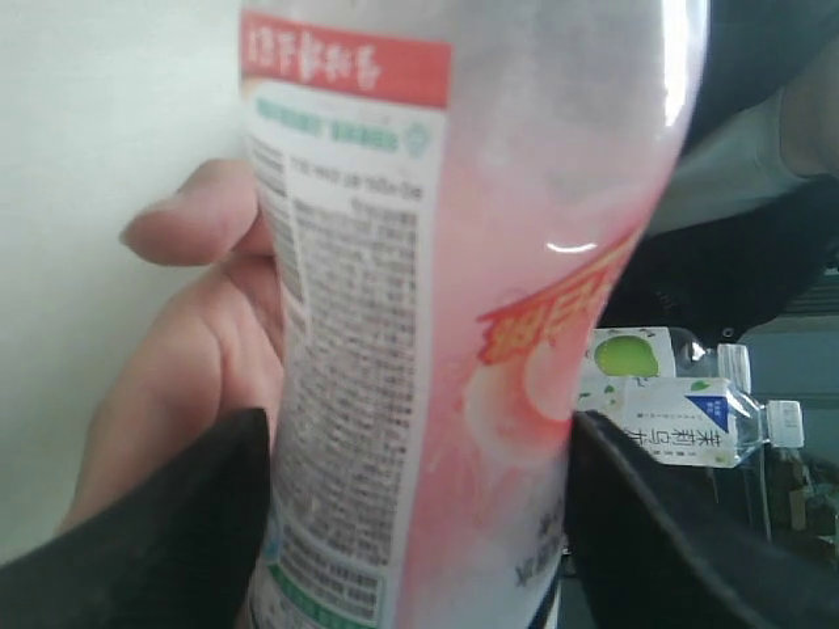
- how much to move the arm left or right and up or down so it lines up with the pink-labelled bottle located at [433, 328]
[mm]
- Right: 1 millimeter and up: 35 millimeters.
